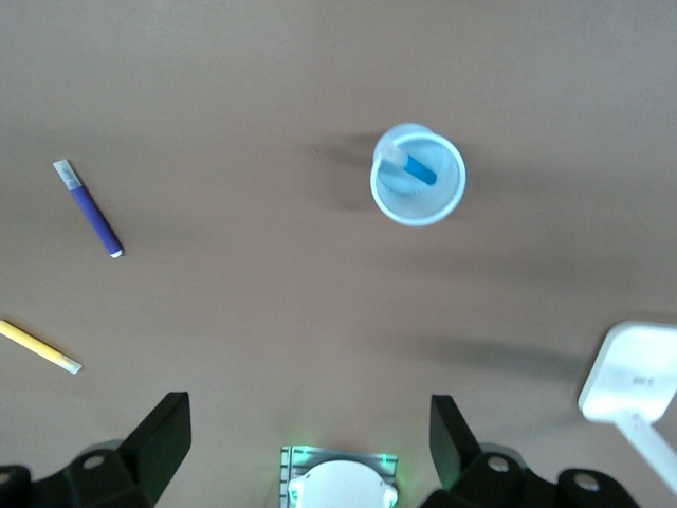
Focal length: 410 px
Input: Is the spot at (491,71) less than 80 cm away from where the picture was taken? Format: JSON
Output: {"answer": true}
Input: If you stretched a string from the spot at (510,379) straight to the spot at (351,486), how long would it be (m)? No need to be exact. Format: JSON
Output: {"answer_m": 0.30}
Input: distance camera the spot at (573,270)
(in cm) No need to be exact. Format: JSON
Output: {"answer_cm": 53}
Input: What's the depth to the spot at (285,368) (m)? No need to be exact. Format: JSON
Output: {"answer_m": 0.61}
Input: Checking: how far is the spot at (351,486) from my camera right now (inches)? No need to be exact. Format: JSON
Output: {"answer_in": 26}
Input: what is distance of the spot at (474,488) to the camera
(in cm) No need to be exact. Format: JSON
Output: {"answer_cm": 10}
